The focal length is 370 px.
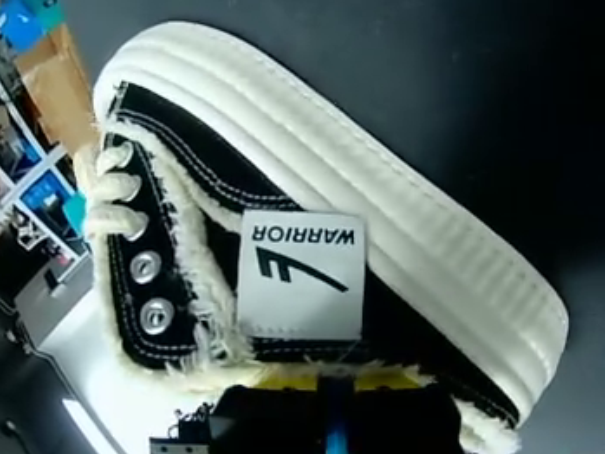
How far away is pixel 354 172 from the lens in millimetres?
106

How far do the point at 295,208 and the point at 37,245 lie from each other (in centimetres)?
355.1

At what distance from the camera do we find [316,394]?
0.258 feet

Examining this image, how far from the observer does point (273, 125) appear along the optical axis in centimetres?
11.1

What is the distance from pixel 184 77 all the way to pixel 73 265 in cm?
362.1

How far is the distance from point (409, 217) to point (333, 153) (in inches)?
1.18

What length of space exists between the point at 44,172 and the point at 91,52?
2499 mm

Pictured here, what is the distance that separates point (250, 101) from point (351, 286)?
67 millimetres

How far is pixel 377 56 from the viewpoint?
0.090 meters

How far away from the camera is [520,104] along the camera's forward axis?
0.224 feet

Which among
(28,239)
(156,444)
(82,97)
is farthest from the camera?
(28,239)

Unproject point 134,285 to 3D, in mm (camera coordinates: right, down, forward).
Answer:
(-54, 19, 107)

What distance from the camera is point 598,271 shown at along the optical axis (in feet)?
0.256

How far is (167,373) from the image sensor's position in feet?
0.299

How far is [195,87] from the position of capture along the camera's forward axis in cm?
11.9

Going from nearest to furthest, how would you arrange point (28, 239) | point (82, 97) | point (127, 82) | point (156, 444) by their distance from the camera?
1. point (127, 82)
2. point (156, 444)
3. point (82, 97)
4. point (28, 239)

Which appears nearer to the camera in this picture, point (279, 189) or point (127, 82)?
point (279, 189)

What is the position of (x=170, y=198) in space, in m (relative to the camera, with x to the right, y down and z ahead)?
(-0.044, -0.009, 0.117)

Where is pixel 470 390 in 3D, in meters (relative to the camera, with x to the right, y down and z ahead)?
(0.046, 0.046, 0.087)

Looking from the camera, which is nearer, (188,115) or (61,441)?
(188,115)

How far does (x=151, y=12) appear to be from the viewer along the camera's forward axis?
0.162 meters

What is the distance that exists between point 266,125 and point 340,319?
6.3 cm
